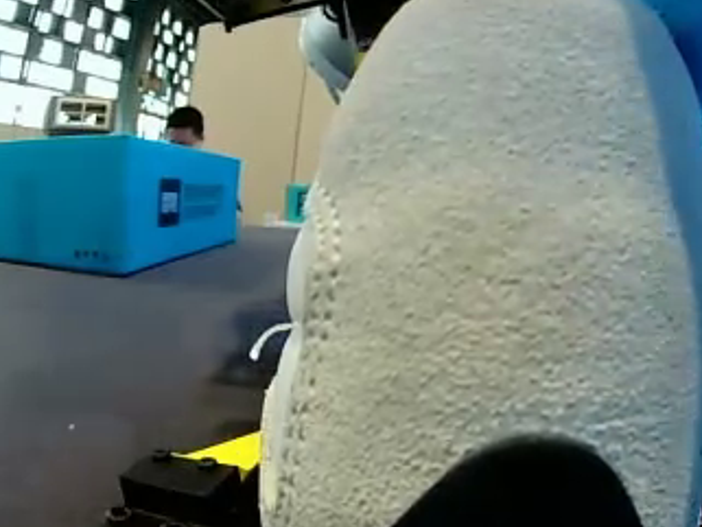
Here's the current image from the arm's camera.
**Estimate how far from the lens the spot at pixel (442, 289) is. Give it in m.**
Somewhere near 0.060 meters.

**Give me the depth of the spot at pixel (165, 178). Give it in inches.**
It's 20.0 inches away.

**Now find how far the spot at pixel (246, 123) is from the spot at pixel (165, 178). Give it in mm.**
About 2139 millimeters.

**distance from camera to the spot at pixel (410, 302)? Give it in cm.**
About 6.1 centimeters from the camera.

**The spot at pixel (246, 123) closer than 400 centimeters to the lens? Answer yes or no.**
yes

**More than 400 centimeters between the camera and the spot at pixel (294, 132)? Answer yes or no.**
no

